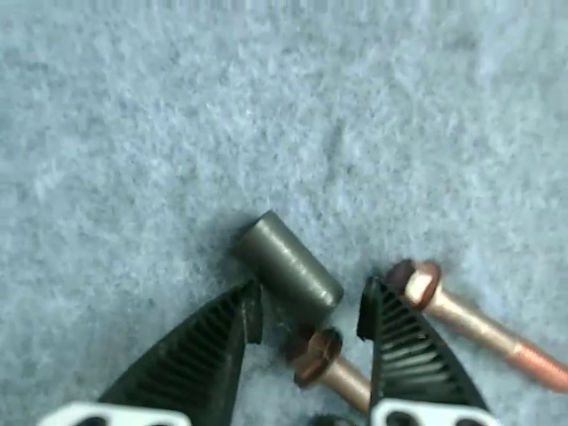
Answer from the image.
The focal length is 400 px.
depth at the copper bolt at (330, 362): 0.119 meters.
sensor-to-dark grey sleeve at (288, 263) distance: 0.116 meters.
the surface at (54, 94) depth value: 0.123 meters.
